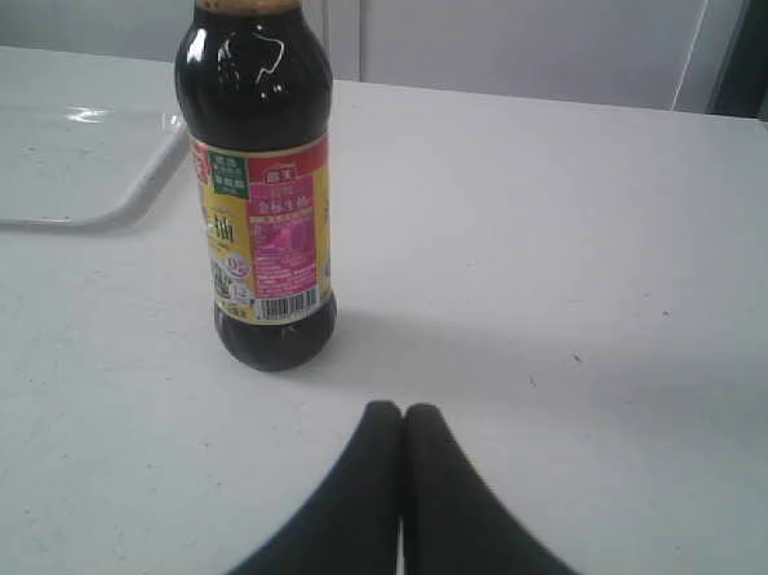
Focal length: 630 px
sideways and up-down fingertip shift to the bottle seen at column 256, row 194 (centimetres; positive means left and up) = [5.8, 1.4]
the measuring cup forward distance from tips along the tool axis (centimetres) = Not visible
